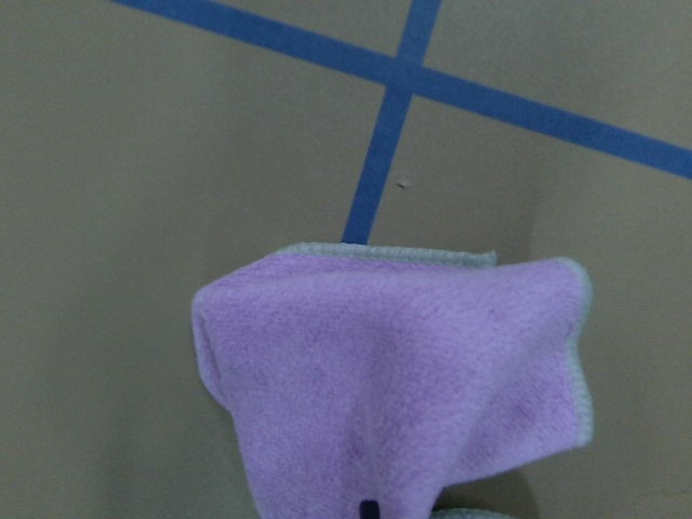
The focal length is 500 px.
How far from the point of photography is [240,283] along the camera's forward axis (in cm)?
20.1

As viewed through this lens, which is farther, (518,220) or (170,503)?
(170,503)

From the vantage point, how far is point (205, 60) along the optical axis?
0.197m

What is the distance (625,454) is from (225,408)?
18.3 cm

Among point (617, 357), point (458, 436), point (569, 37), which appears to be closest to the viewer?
point (458, 436)

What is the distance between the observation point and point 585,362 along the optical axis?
0.719 ft

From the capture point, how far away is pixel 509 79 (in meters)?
0.197

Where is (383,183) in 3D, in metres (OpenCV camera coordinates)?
(0.015, -0.031, 0.206)

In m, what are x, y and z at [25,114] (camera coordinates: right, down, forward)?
(-0.131, -0.059, 0.203)

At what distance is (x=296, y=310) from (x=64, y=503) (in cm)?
15.9

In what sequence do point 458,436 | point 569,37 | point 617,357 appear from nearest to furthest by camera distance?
point 458,436 → point 569,37 → point 617,357

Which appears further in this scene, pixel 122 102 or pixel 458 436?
pixel 122 102

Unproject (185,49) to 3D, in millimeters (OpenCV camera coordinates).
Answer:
(-64, -82, 197)

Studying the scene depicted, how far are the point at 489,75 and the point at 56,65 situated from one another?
0.172 meters

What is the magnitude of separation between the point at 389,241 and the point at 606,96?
103mm

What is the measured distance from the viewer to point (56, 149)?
8.08 inches

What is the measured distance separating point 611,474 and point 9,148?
29.9 cm

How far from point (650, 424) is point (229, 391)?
0.611ft

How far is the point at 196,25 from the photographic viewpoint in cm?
19.5

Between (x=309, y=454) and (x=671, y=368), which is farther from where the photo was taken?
(x=671, y=368)

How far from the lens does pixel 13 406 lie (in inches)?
8.93

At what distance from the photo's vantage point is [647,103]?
0.198 m

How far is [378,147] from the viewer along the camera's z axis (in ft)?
0.666
